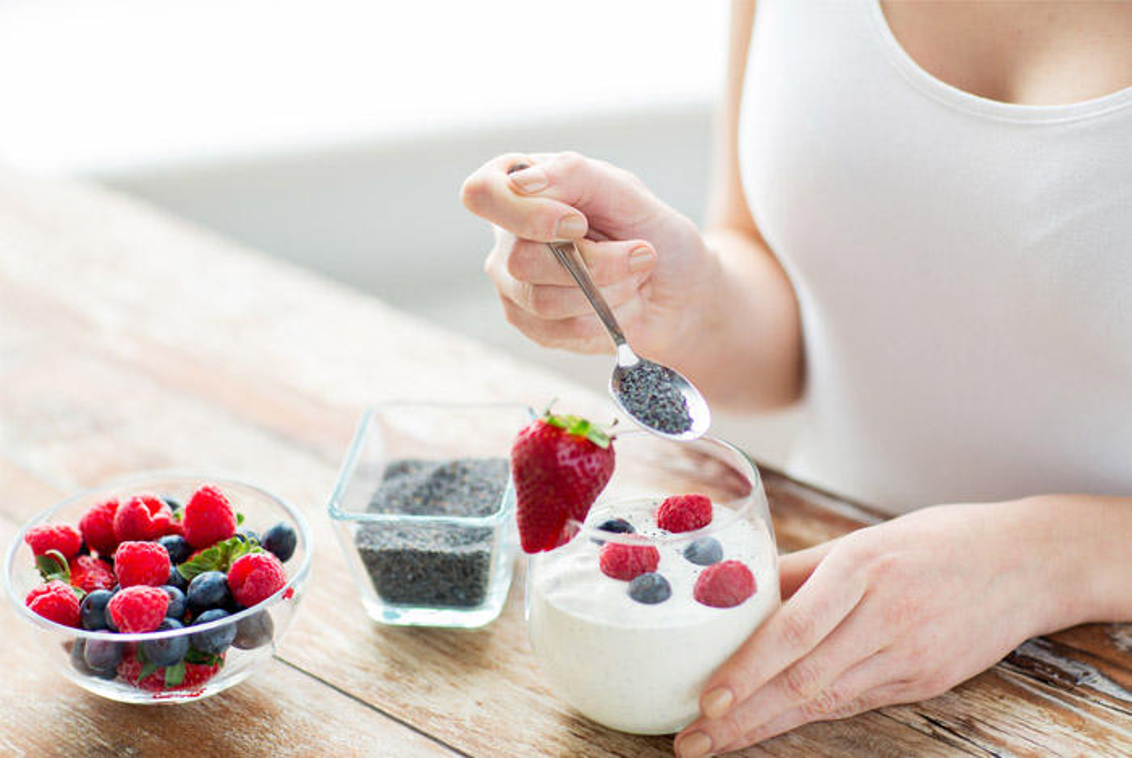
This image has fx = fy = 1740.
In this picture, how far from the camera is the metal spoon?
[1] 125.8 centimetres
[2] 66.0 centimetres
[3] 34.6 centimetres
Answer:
2
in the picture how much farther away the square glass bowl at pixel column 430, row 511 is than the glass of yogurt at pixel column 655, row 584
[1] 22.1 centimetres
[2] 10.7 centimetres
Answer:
2
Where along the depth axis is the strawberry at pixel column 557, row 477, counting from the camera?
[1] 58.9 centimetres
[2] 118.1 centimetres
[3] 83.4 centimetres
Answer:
1
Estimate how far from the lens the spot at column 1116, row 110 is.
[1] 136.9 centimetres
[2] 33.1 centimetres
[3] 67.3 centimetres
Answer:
3
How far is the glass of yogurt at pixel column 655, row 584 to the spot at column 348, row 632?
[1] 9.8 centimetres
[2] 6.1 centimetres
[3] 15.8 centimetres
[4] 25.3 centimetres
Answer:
3
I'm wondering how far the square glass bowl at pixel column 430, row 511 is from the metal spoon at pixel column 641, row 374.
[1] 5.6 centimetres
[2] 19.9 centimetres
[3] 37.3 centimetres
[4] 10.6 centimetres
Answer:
4
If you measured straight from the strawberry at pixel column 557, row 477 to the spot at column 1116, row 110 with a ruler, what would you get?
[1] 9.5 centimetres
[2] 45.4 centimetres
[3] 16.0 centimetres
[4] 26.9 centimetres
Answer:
4
